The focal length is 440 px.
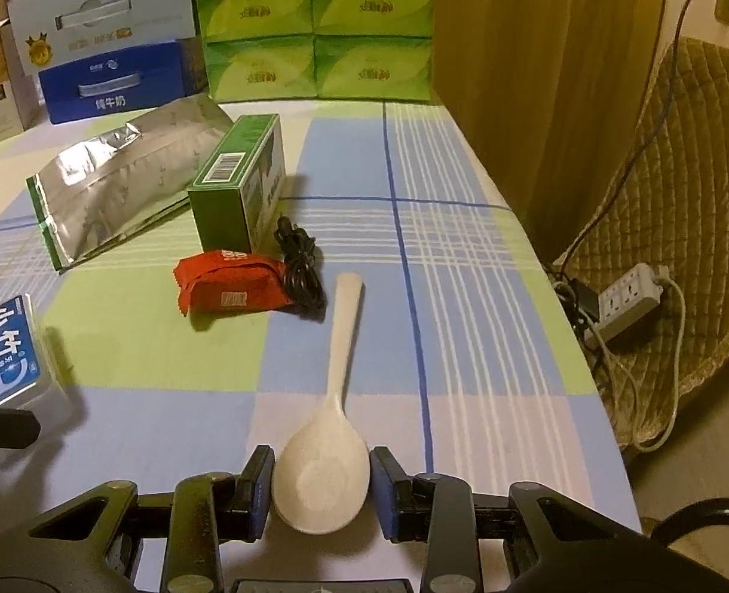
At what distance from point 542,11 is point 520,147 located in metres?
0.277

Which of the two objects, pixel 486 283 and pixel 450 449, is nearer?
pixel 450 449

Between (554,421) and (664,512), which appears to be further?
(664,512)

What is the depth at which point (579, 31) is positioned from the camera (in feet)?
2.177

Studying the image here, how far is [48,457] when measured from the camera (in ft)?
0.528

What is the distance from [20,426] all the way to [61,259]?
0.517ft

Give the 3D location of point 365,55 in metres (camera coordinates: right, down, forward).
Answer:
(0.008, -0.277, 0.465)

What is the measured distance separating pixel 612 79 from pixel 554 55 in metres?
0.150

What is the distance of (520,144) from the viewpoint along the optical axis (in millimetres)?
801

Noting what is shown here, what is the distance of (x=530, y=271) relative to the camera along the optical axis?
281 mm

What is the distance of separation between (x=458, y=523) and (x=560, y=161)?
907 mm

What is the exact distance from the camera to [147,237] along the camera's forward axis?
0.293 metres

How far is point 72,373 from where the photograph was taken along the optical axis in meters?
0.199

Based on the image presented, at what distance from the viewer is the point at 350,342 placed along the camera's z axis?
8.81 inches

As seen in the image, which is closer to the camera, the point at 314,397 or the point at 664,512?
the point at 314,397

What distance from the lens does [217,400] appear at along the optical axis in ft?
0.636

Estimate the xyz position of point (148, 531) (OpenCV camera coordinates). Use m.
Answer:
(-0.044, 0.048, 0.075)

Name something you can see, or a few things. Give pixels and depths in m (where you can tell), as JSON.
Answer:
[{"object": "silver pouch", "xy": [125, 188], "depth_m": 0.285}, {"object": "white plastic spoon", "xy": [343, 344], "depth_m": 0.214}, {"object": "padded chair", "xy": [711, 176]}, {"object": "power strip", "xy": [627, 302], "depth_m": 0.608}, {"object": "coiled black cable", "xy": [302, 272]}, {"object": "red snack packet", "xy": [233, 290], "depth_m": 0.228}]
